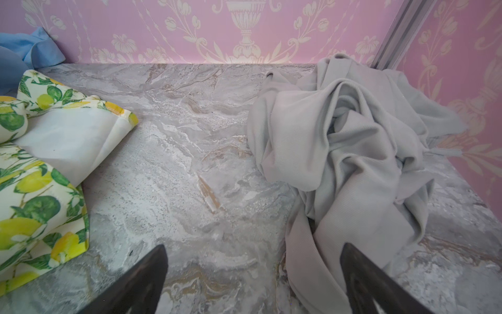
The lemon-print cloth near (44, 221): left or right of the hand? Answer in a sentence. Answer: It's left for the lemon-print cloth near (44, 221).
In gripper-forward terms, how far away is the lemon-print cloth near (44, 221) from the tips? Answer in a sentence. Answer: I'd say 4.3 cm.
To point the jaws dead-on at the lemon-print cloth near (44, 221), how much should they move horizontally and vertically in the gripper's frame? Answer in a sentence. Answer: Go 16.5 cm left and 2.2 cm down.
